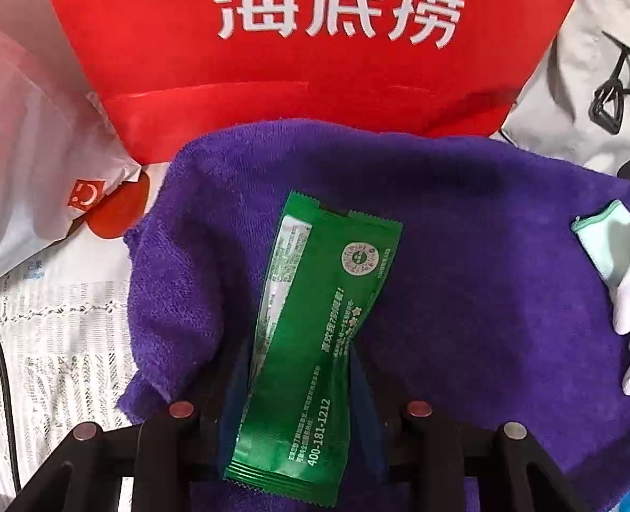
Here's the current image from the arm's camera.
3D distance between pixel <112, 259> and the glossy green foil sachet @ <313, 348> - 11.0 cm
3D distance between the fuzzy purple towel @ <461, 278> and pixel <61, 84> - 22.9 cm
3D distance between pixel <182, 203> and pixel <358, 258> - 7.7 cm
